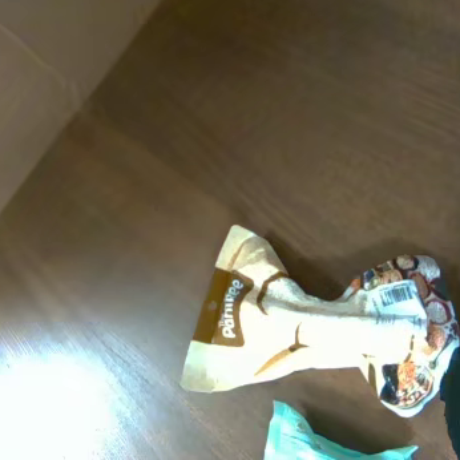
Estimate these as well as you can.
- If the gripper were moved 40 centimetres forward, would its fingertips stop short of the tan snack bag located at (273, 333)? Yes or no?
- No.
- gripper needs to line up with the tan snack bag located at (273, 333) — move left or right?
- Right.
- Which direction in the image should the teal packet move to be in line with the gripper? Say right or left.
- Left.
